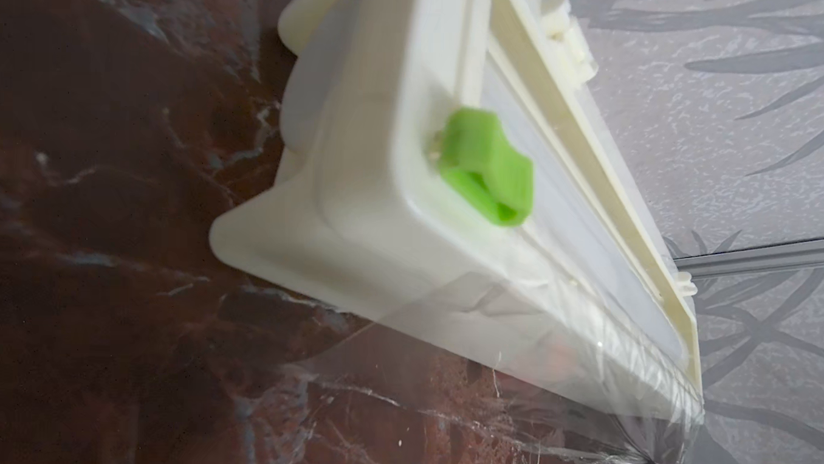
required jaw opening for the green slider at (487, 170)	0.011 metres
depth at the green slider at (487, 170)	0.066 metres
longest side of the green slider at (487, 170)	0.021 metres
